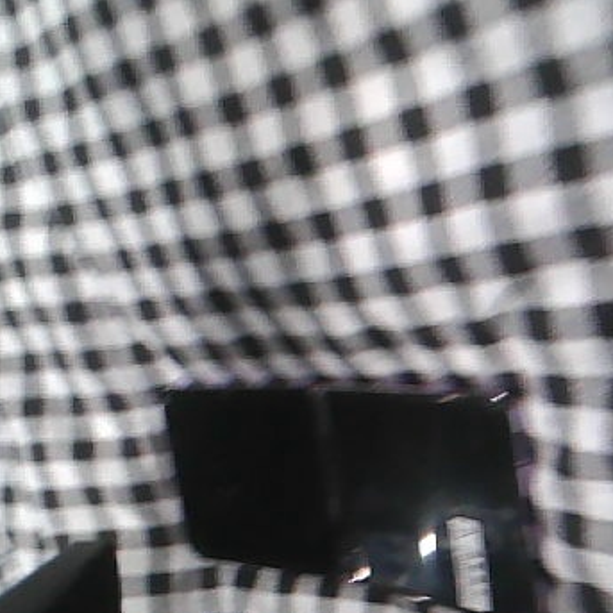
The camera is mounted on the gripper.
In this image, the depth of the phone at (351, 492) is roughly 12 inches.
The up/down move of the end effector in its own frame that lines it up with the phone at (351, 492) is 3 inches down.
